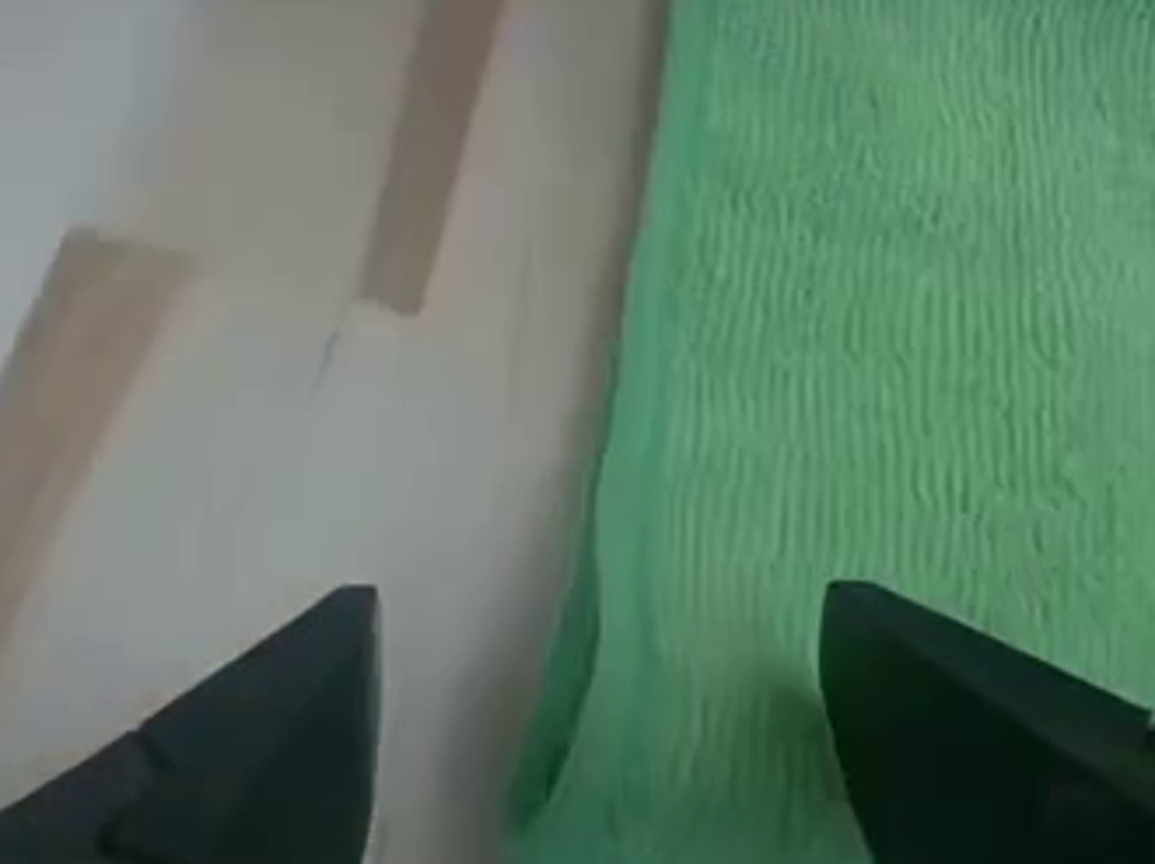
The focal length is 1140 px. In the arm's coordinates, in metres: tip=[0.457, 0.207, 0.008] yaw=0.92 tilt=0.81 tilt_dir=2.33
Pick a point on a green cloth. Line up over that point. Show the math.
Green cloth: pixel (1114, 358)
Spot straight below the gripper: (572, 654)
Error right in the picture: about 0.071 m
Error up in the picture: about 0.040 m
Picture right, in the arm's axes = (cos(yaw), sin(yaw)) = (cos(0.92), sin(0.92)) = (0.606, 0.796)
Picture up, in the arm's axes = (-sin(yaw), cos(yaw)) = (-0.796, 0.606)
Move = error right * picture right + error up * picture up = 0.071 * (0.606, 0.796) + 0.040 * (-0.796, 0.606) = (0.011, 0.081) m
Target = tip + move = (0.457, 0.207) + (0.011, 0.081) = (0.468, 0.288) m
Length of the move = sqrt(0.011^2 + 0.081^2) = 0.082 m
Lined up before moving (within 0.02 m)? 0.082 >= 0.02, so no
